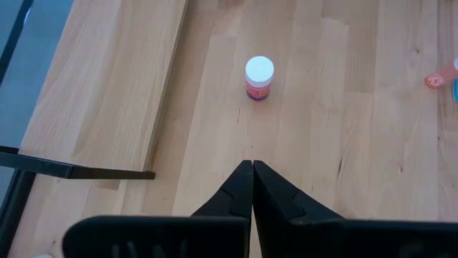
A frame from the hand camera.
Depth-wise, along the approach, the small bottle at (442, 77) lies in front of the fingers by 26 cm.
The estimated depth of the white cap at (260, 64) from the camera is 32 cm.
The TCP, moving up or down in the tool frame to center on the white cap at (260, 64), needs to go 3 cm up.
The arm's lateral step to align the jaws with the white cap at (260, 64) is 3 cm to the right.
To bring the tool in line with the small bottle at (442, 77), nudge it right.
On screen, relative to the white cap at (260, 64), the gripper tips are lower.
